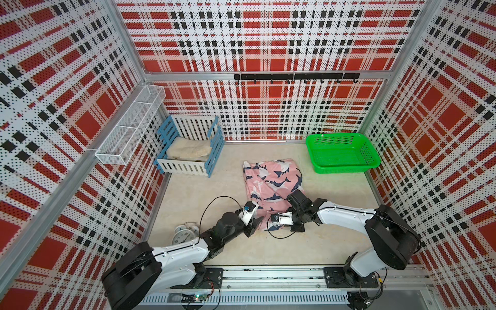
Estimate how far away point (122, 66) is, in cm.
79.4
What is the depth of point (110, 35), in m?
0.729
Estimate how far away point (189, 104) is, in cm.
107.7
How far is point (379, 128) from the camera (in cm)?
104.5
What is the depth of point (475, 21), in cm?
58.0
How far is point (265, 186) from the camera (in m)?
0.997
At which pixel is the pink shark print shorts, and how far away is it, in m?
(269, 184), 1.032 m
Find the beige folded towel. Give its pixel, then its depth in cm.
(180, 148), 114.0 cm
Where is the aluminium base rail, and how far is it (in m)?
(226, 287), 0.731 m
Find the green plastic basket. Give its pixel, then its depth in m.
(335, 153), 1.183 m
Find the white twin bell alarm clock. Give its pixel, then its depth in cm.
(185, 233), 83.2 cm
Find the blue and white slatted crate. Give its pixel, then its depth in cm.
(189, 144), 117.5 cm
